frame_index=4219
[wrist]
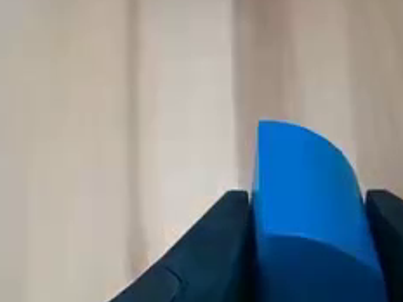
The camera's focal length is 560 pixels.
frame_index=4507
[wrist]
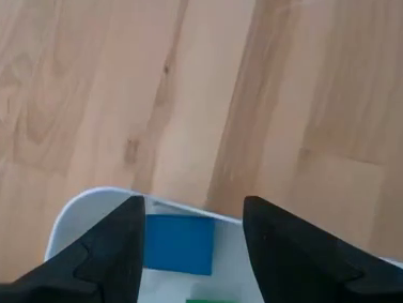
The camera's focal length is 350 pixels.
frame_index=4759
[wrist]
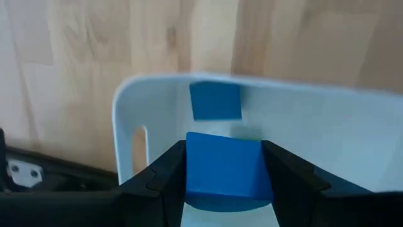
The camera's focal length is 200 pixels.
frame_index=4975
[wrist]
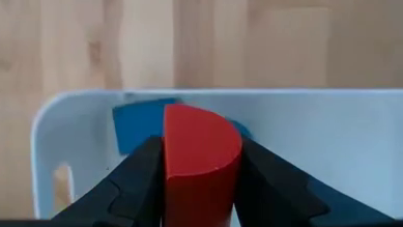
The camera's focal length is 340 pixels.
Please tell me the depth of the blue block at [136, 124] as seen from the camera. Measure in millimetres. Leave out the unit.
204
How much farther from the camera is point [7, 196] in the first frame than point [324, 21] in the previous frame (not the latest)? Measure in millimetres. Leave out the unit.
110
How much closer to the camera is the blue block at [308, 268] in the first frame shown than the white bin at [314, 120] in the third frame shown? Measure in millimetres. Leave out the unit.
86
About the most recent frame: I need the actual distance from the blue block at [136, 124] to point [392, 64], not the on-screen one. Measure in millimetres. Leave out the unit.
157
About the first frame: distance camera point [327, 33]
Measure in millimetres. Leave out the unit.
220
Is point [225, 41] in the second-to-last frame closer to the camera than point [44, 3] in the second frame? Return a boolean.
True
